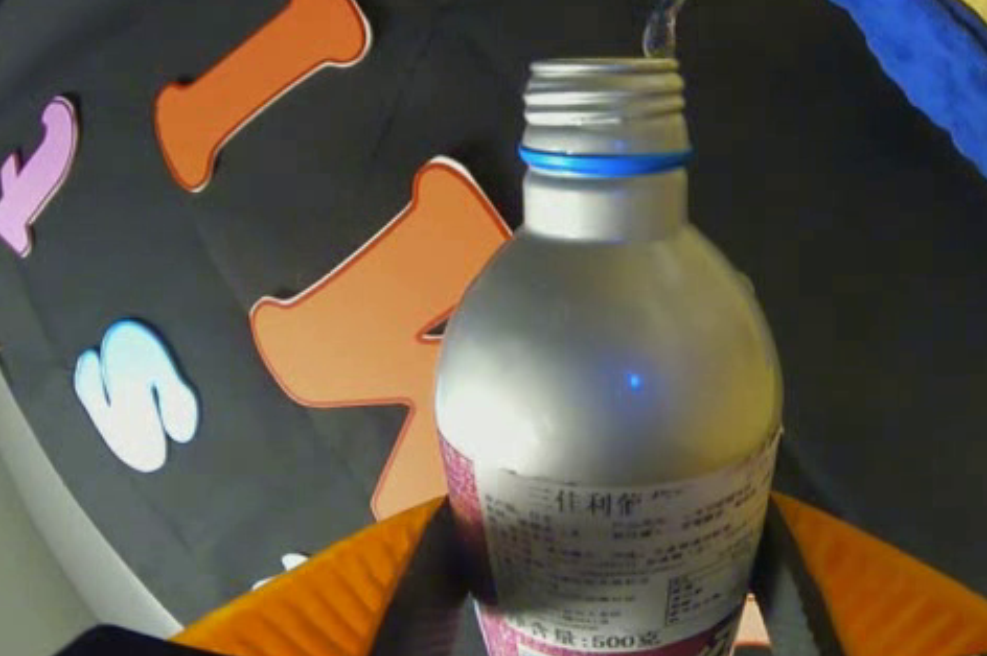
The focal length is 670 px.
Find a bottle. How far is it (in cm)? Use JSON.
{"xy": [611, 383], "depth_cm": 9.3}
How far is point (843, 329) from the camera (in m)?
0.464
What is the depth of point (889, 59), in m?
0.441
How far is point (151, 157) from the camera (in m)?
0.622
